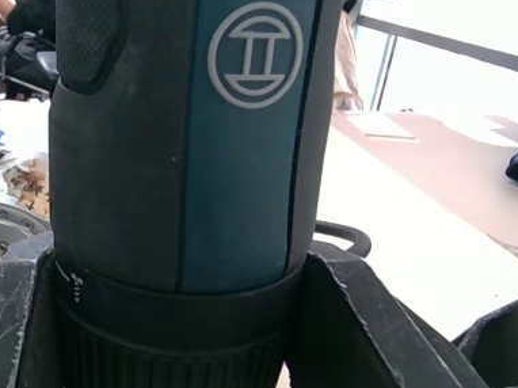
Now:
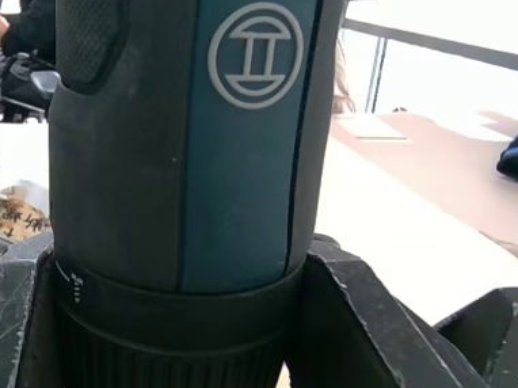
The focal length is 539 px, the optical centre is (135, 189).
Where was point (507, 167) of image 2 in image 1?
[516, 173]
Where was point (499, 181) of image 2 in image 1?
[508, 186]
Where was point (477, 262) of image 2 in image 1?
[486, 265]
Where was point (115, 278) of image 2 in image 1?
on the gripper
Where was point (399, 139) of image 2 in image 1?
[408, 138]
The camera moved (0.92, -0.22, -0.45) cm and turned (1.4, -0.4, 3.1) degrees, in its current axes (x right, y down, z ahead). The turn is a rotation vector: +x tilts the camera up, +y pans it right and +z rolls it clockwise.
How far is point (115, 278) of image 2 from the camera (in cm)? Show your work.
Match in image 1: it moves with the camera, so can't triangulate
Estimated depth ≈ 7.0 cm
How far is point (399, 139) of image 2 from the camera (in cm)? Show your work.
Match in image 1: (408, 138)
Lens distortion: small
Corrected for the turn = (408, 138) rotated by (-1.4, 0.4, -3.1) degrees = (409, 136)
Disparity in x = 409 - 399 = 10 px
Pixels from centre = 409 - 135 = 274 px
Depth = (focal length · move right - pixels from centre · move ahead) / disparity = (539 · 0.92 - 274 · (-0.45)) / 10 = (495.88 - (-123.3)) / 10 = 619.18 / 10 = 61.9 cm
